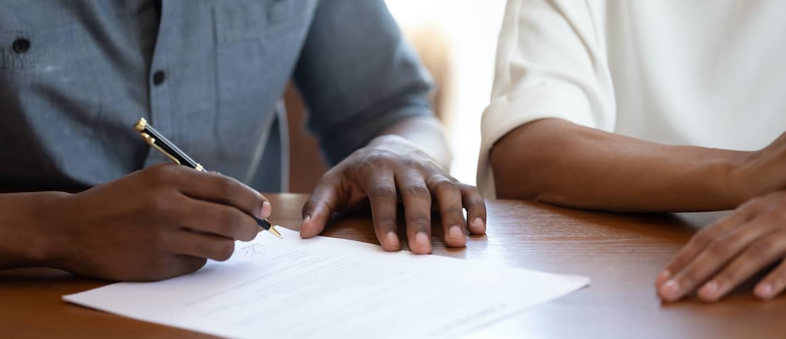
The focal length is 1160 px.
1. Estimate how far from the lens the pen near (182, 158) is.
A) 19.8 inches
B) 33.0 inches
B
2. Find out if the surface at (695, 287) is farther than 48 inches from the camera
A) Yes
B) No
B
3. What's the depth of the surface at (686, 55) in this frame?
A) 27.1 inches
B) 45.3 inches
B
